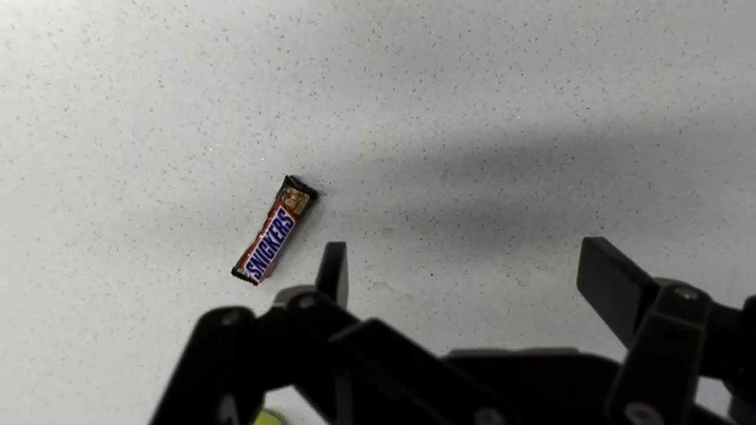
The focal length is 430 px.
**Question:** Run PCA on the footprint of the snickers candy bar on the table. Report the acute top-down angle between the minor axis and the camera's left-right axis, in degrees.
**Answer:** 35°

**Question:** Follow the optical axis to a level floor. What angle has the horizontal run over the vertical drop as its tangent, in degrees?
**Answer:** 21°

